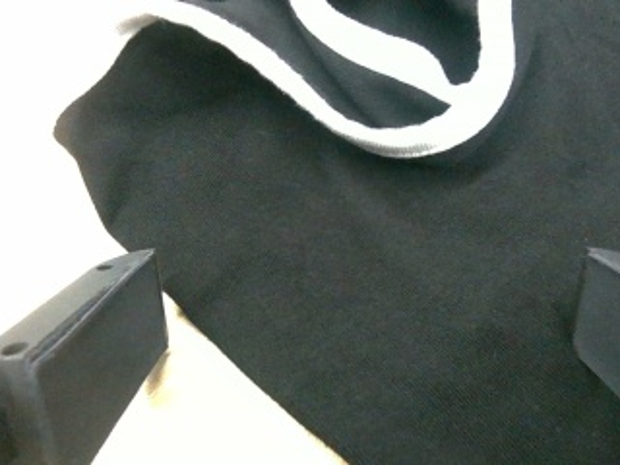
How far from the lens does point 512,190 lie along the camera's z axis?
0.118 metres

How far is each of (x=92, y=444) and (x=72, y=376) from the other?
1.2 cm

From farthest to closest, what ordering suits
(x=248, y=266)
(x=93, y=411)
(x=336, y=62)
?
(x=336, y=62) > (x=248, y=266) > (x=93, y=411)

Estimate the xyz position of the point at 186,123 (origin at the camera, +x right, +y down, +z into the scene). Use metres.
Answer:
(-0.035, -0.031, 0.122)

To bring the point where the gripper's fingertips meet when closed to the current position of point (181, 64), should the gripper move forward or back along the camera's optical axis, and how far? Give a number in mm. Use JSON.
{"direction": "forward", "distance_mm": 27}

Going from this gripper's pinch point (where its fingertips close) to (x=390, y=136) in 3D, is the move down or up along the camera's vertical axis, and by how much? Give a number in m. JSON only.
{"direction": "up", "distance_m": 0.034}

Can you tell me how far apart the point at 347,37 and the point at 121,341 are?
110mm

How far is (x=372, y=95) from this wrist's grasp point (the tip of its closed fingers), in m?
0.052

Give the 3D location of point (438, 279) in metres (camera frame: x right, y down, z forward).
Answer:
(0.029, 0.011, 0.093)

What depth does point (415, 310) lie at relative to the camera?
94mm

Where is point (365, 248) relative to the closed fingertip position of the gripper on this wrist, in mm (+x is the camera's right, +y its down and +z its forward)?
(-3, -4, -15)

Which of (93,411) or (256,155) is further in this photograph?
(256,155)

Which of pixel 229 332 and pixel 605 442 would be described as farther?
pixel 229 332

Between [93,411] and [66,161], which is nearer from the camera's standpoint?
[93,411]

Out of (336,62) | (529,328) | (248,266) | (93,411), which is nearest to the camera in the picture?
(93,411)

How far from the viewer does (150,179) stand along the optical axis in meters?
0.109

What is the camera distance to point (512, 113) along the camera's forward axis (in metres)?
0.134

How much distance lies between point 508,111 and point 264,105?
3.10 inches

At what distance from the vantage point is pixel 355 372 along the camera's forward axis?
3.79 inches

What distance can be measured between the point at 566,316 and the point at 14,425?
0.098m

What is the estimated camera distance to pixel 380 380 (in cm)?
9.5

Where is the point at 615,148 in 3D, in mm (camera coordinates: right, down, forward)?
(97, -27, 127)

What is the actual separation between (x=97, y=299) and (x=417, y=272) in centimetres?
6.3

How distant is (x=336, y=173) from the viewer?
0.108 meters

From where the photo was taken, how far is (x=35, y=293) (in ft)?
0.361

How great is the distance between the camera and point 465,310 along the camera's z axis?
0.088 m

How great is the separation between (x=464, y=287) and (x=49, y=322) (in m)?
0.078
